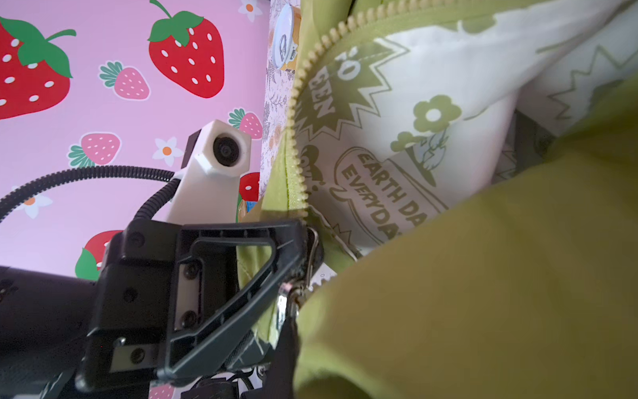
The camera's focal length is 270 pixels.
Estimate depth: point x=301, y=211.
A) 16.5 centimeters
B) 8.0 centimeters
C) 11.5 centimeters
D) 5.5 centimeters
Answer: C
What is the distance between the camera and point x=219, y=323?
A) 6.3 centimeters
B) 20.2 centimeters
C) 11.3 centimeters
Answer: C
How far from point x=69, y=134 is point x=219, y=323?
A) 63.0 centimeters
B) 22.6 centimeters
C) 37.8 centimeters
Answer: A
